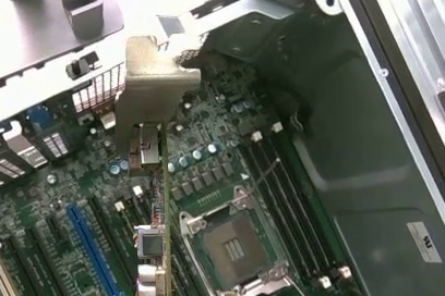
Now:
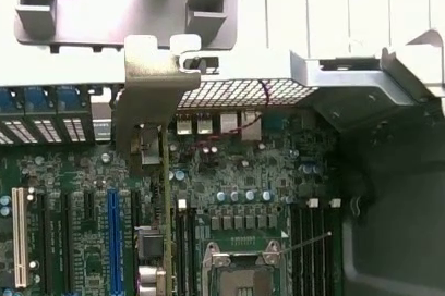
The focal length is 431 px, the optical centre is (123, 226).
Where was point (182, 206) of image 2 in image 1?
[139, 191]
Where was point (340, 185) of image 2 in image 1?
[276, 108]
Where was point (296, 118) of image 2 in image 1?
[206, 66]
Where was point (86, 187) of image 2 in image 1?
[46, 213]
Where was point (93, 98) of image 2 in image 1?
[5, 135]
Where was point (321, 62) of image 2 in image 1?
[193, 12]
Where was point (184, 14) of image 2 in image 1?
[65, 16]
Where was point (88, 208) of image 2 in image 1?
[56, 231]
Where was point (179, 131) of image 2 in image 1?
[106, 125]
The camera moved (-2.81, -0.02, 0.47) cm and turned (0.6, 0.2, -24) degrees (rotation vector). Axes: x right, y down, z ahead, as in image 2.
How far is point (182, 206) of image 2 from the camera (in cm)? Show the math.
Match in image 1: (139, 191)
Lens distortion: small
Without the rotation = (139, 191) rotated by (-0.6, -0.2, 24) degrees = (149, 205)
Disparity in x = 149 - 182 = -33 px
Pixels from centre = 149 - 123 = 26 px
Depth = (focal length * move right - pixels from centre * move ahead) / disparity = (431 * (-2.81) - 26 * 0.47) / (-33) = (-1211.11 - 12.22) / (-33) = -1223.33 / (-33) = 37.1 cm
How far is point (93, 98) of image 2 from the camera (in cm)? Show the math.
Match in image 1: (5, 135)
Lens distortion: small
Without the rotation = (5, 135) rotated by (-0.6, -0.2, 24) degrees = (50, 99)
Disparity in x = 50 - 93 = -43 px
Pixels from centre = 50 - 123 = -73 px
Depth = (focal length * move right - pixels from centre * move ahead) / disparity = (431 * (-2.81) - (-73) * 0.47) / (-43) = (-1211.11 - (-34.31)) / (-43) = -1176.8 / (-43) = 27.4 cm
